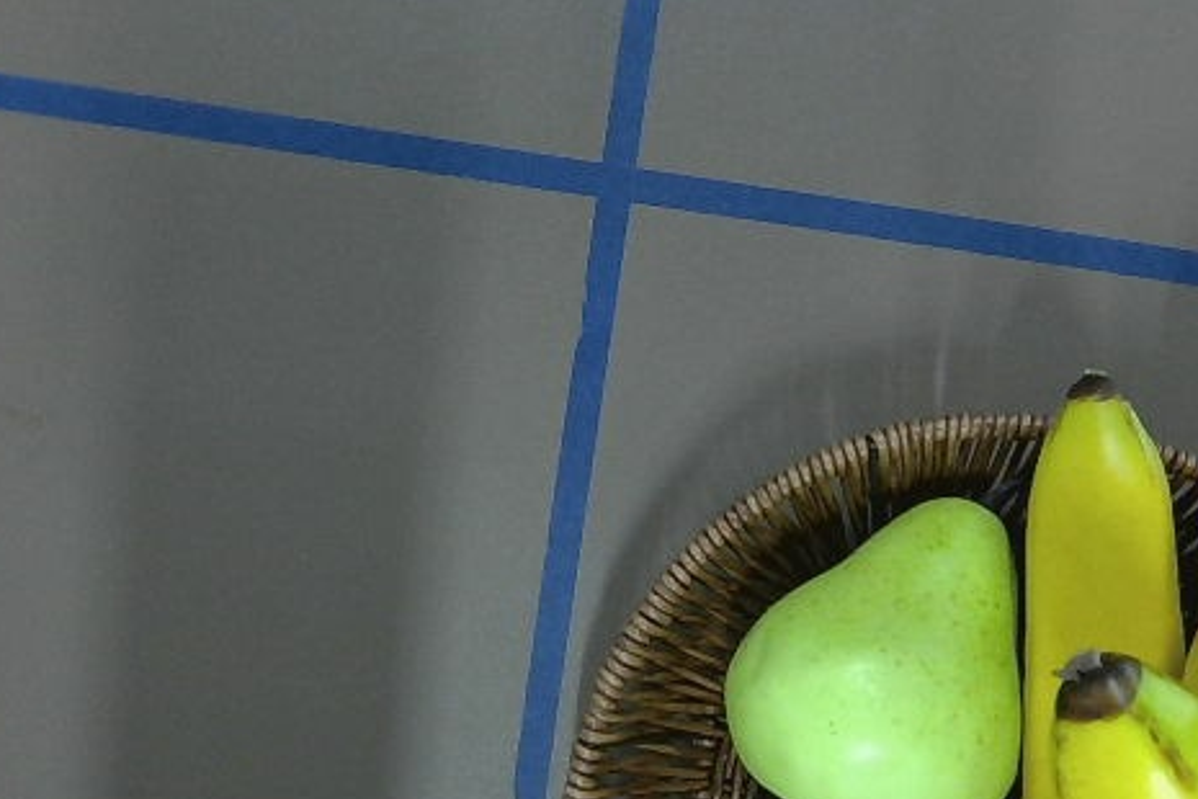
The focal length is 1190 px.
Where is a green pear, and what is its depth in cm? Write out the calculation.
Pixel: (874, 686)
Opposite edges: (730, 666), (1016, 666)
Size in pixels = 1016 - 730 = 286 px
Actual size ~ 7.2 cm
Distance from the camera = focal length * actual size / size in pixels = 1190 * 7.2 / 286 = 30.0 cm
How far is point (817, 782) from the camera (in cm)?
28.8
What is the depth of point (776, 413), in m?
0.353
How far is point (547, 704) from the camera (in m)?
0.356
